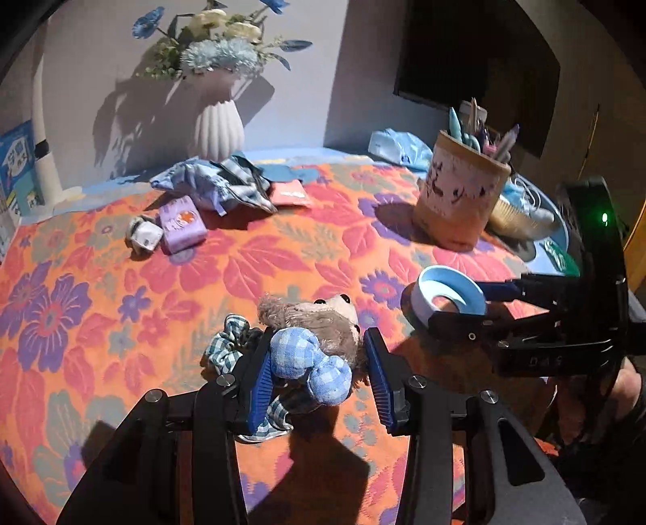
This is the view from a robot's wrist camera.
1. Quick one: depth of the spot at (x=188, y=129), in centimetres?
37.5 centimetres.
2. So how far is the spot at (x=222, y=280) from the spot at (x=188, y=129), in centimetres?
37.8 centimetres.
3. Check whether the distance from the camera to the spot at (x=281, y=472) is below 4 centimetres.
No.
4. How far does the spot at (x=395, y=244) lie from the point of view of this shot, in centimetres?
25.5 centimetres.
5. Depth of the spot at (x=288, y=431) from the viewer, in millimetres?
113 millimetres.
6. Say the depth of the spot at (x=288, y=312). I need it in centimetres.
12.0 centimetres.
